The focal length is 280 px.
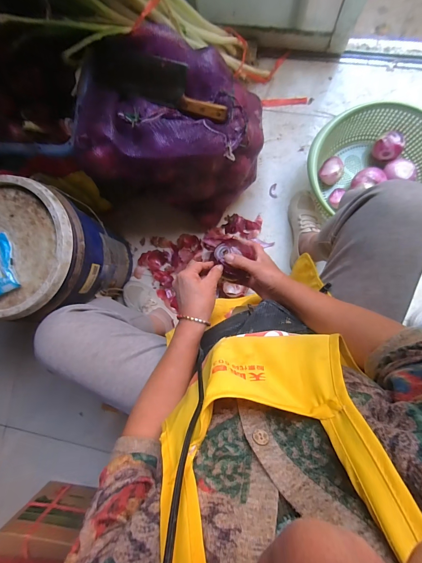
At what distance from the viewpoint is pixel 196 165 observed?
2.143 ft

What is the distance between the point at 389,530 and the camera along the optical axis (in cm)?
15.6

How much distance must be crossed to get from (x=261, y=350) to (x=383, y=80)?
3.334 feet

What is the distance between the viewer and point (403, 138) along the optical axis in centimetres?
79.7

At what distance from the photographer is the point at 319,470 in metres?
0.220

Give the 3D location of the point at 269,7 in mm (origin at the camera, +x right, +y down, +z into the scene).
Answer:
(171, -799, 823)

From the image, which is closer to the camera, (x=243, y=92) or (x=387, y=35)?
(x=243, y=92)

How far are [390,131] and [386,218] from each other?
57.8 centimetres

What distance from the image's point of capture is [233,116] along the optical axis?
2.133 feet

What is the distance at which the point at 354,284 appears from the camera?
0.459 metres

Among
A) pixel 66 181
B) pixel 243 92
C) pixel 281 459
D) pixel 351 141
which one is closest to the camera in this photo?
pixel 281 459

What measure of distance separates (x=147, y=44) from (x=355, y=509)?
0.832m

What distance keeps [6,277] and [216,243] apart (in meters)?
0.578

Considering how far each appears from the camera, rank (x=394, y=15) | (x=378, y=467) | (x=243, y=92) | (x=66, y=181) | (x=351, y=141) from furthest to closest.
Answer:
1. (x=394, y=15)
2. (x=351, y=141)
3. (x=66, y=181)
4. (x=243, y=92)
5. (x=378, y=467)

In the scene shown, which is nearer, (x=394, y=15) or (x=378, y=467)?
(x=378, y=467)

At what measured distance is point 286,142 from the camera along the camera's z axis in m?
0.910

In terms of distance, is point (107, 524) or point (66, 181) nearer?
point (107, 524)

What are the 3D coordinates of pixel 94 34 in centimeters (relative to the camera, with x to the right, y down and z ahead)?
(-24.2, -51.4, 58.8)

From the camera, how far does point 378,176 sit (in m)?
0.802

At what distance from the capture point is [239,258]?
0.507 metres

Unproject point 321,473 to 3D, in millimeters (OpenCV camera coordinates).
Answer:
(85, 148, 218)

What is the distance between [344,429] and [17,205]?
27.39 inches

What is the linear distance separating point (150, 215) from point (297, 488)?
2.841 ft
